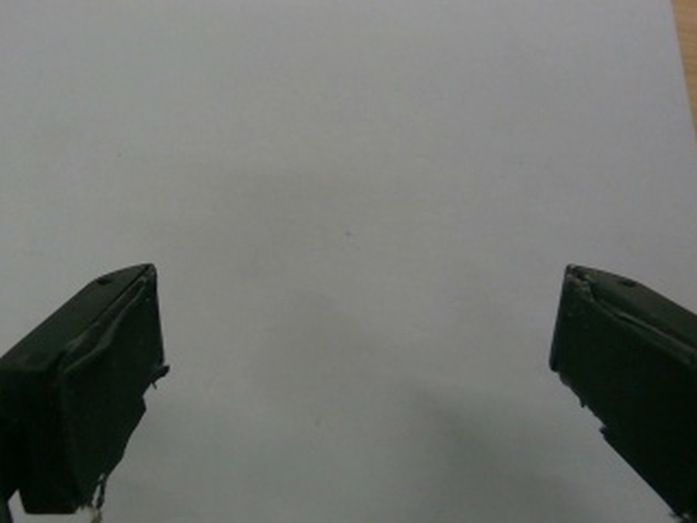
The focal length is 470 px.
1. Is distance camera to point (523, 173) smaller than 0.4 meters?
yes
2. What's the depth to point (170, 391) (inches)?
Around 5.0 inches.
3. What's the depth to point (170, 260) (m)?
That's 0.147 meters.
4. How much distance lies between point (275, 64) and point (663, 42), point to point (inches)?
I get 7.0 inches.
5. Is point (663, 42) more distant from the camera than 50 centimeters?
no
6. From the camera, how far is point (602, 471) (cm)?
12.6 centimeters, roughly.
